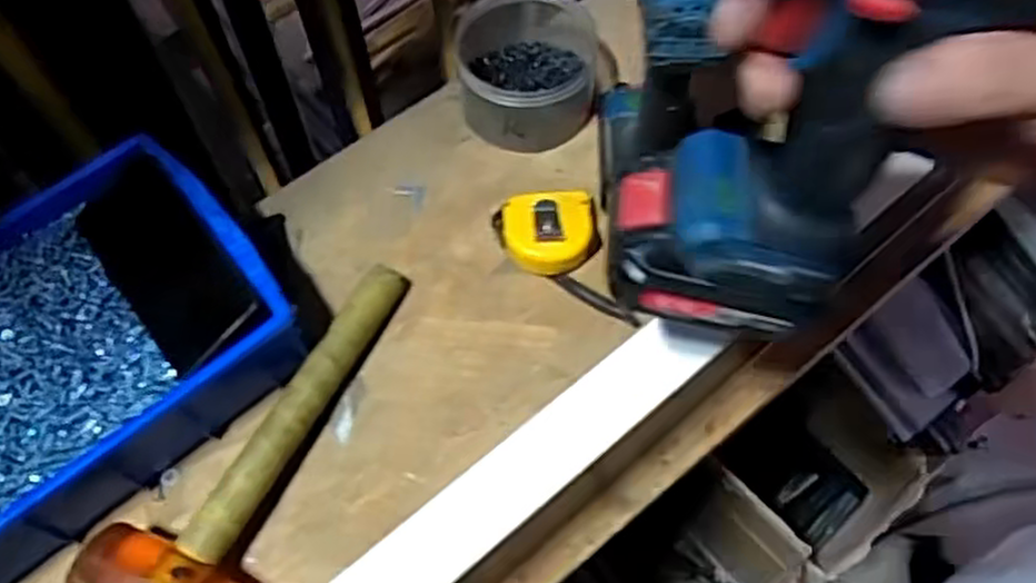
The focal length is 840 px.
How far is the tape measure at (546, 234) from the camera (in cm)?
63.3
